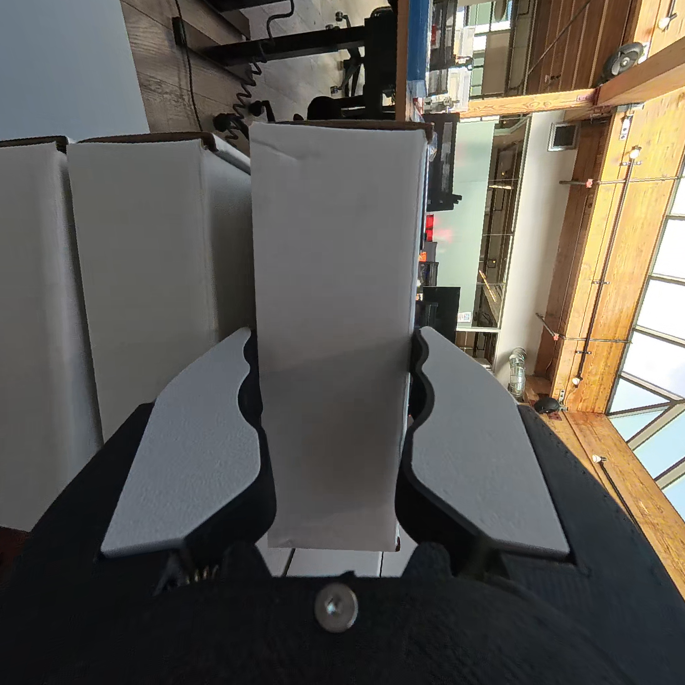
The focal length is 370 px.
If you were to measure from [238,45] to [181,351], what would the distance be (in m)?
1.82

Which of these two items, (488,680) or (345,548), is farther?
(345,548)

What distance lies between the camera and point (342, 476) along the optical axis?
0.13 meters

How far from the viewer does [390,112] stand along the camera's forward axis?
48.93 inches

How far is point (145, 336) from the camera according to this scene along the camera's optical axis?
0.421ft

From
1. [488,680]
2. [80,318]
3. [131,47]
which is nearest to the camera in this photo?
[488,680]

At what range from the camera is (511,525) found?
0.06 meters

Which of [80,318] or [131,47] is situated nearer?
[80,318]

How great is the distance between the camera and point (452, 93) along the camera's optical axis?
14.935 feet

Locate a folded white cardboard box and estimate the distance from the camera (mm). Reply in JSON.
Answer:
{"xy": [336, 256], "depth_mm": 115}

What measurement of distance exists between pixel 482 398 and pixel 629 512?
6.05 m

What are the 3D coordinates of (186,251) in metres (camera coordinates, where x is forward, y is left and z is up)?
(0.119, 0.051, 0.029)

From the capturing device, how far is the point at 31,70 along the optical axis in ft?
0.56

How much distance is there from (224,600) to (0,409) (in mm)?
151

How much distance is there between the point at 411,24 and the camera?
3.550 feet

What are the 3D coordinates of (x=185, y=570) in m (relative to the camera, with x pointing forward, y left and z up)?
(0.061, 0.027, -0.040)

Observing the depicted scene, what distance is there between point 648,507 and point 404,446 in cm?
631.9

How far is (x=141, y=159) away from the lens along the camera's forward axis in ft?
0.39
